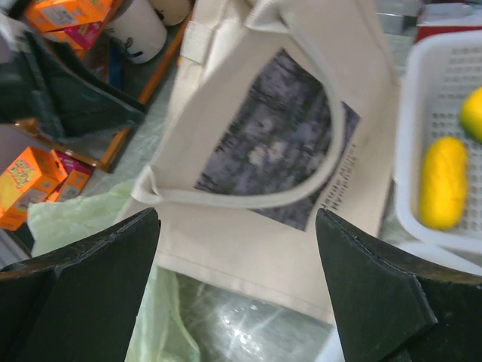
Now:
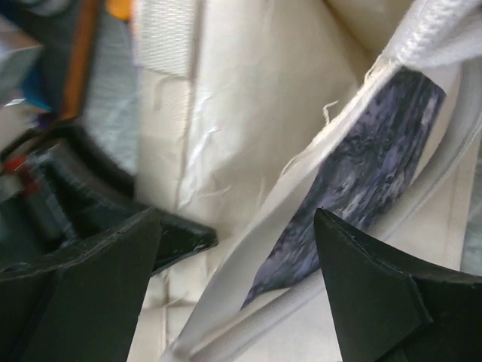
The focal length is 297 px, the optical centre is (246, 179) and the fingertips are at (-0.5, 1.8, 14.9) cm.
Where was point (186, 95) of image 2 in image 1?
[199, 73]
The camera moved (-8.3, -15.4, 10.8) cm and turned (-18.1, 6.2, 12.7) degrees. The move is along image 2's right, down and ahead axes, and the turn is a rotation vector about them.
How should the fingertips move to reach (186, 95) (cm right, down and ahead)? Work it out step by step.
Same point in image 1: (199, 73)
Lens distortion: small
Corrected for the turn = (199, 73) rotated by (18.1, -6.2, -12.7) degrees = (114, -35)
Parallax in y = -35 - 95 = -130 px
Pixels from centre = -35 - 179 = -214 px
Depth = (focal length · move down - pixels from centre · move ahead) / parallax = (297 · (-15.4) - (-214) · 10.8) / (-130) = (-4573.8 - (-2311.2)) / (-130) = -2262.6 / (-130) = 17.4 cm
Right of the camera = (x - centre x) · depth / focal length = (186 - 246) · 17.4 / 297 = -3.5 cm
Down from the camera = (y - centre y) · depth / focal length = (95 - 179) · 17.4 / 297 = -4.9 cm
From the fingertips = (right, down, depth) - fingertips = (-3.5, -4.9, 17.4) - (-0.5, 1.8, 14.9) = (-3.0, -6.7, 2.5) cm
Would closing now pinch that exact spot? no
